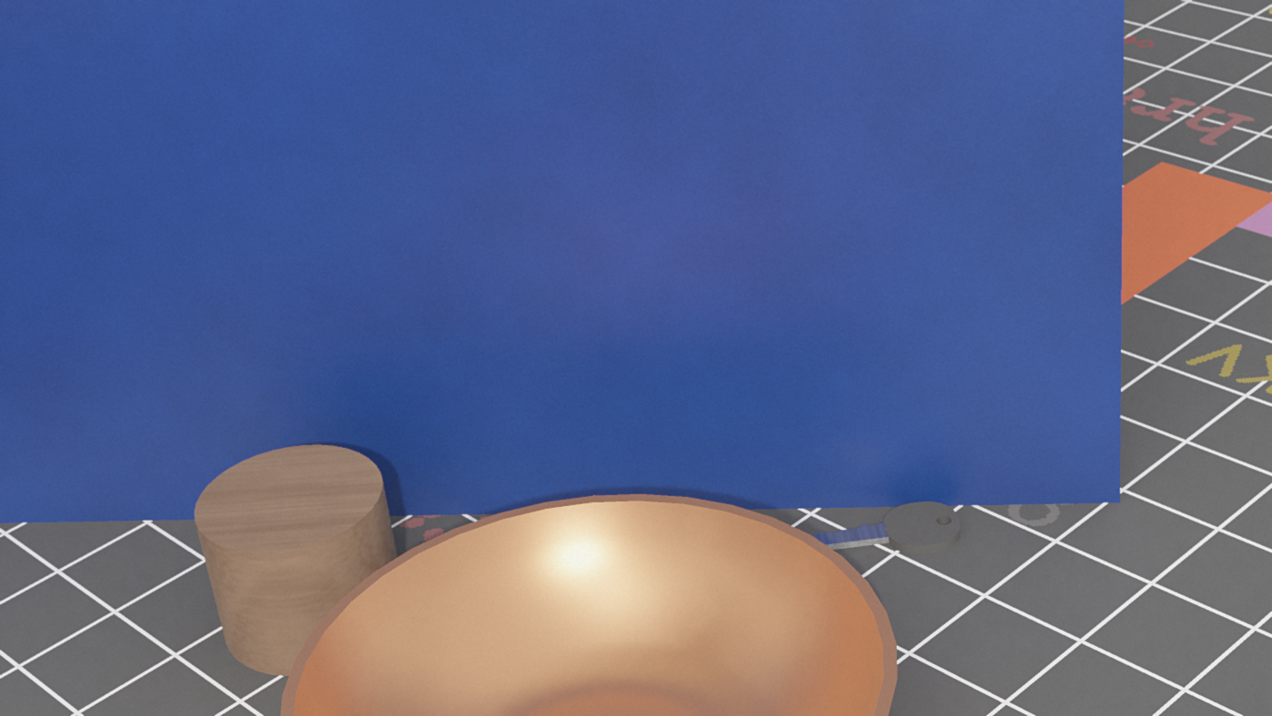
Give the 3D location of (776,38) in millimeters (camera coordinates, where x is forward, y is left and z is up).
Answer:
(524, -34, 77)

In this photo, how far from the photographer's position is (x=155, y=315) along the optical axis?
0.587 m

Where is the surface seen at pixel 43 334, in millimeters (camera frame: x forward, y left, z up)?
(595, 162, 6)

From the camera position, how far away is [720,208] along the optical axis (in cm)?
55.0

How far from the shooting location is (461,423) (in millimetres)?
593

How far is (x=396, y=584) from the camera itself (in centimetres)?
52.8

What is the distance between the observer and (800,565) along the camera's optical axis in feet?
1.706

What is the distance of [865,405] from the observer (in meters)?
0.575

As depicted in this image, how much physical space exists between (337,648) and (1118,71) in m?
0.230

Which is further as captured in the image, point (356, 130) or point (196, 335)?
point (196, 335)

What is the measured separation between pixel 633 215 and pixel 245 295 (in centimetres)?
10.9

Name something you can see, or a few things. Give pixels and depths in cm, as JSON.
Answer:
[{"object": "cylinder", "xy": [290, 545], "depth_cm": 53.6}]

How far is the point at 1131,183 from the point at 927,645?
0.846 ft

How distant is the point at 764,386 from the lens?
576 millimetres

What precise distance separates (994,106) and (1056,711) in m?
0.145

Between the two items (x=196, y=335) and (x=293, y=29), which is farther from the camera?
(x=196, y=335)

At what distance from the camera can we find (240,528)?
0.545 metres
